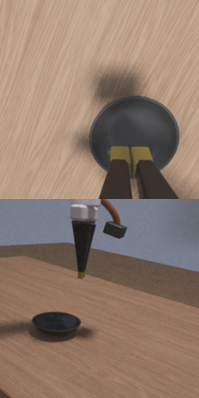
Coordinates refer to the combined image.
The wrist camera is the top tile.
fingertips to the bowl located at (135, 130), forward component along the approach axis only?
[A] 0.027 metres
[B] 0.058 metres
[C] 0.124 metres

[C] 0.124 metres

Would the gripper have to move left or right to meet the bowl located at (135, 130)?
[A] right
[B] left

[A] right

